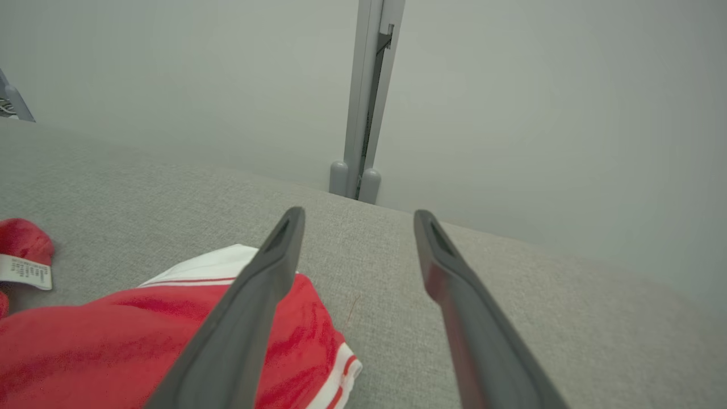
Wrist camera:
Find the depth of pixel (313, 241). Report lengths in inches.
About 9.6 in
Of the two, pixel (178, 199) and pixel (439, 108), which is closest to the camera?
Pixel (178, 199)
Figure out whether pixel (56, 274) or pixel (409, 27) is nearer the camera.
Pixel (56, 274)
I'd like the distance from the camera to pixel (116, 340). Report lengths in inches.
About 4.6 in
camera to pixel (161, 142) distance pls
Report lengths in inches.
About 26.4 in
